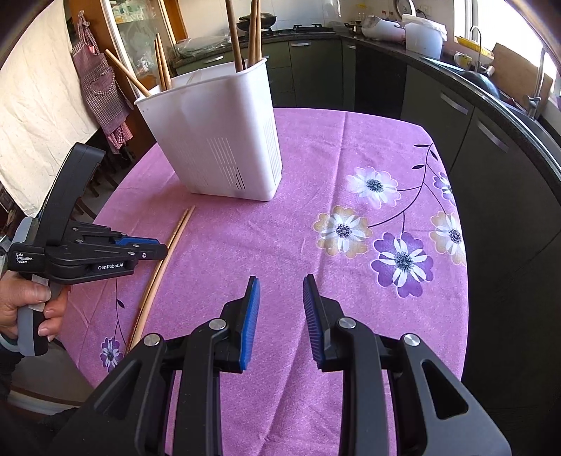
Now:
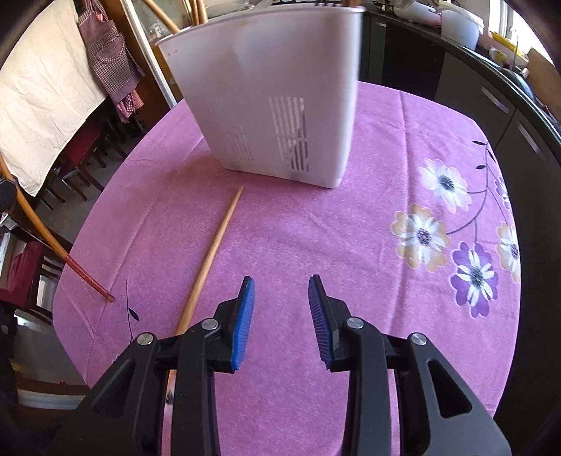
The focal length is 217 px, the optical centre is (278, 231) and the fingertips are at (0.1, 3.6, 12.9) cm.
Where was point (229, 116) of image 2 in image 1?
[186, 154]
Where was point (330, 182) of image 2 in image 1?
[264, 196]
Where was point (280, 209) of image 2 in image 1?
[227, 220]
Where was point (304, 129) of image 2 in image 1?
[234, 160]
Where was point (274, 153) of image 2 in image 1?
[220, 179]
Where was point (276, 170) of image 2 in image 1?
[225, 191]
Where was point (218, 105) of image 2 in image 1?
[177, 146]
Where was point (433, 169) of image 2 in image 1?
[362, 176]
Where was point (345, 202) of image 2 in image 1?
[277, 210]
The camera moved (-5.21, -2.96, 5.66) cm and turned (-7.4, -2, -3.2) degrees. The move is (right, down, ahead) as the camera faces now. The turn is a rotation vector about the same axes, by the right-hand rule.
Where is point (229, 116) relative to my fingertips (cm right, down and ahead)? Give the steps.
In image 1: (186, 154)
Lens distortion: too large to triangulate
Depth ≈ 15.1 cm
Right of the camera ≈ -3.9 cm
Down from the camera ≈ -9.1 cm
From the fingertips = (right, down, depth) - fingertips = (-3.9, -9.1, 15.1) - (0.1, 3.6, 12.9) = (-4.0, -12.7, 2.2) cm
Would closing now pinch that exact spot? no
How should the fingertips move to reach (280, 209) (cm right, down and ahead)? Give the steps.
In image 1: (227, 220)
Lens distortion: small
Corrected for the turn = (227, 220) rotated by (7.4, 2, 3.2) degrees = (236, 189)
Parallax in x = 236 - 280 = -44 px
Pixels from centre = 236 - 278 = -42 px
Depth = (focal length · move right - pixels from centre · move ahead) / parallax = (217 · (-5.21) - (-42) · 5.66) / (-44) = (-1130.57 - (-237.72)) / (-44) = -892.85 / (-44) = 20.3 cm
Right of the camera = (x - centre x) · depth / focal length = (280 - 278) · 20.3 / 217 = 0.2 cm
Down from the camera = (y - centre y) · depth / focal length = (209 - 231) · 20.3 / 217 = -2.1 cm
From the fingertips = (right, down, depth) - fingertips = (0.2, -2.1, 20.3) - (0.1, 3.6, 12.9) = (0.1, -5.7, 7.4) cm
Would closing now pinch that exact spot? no
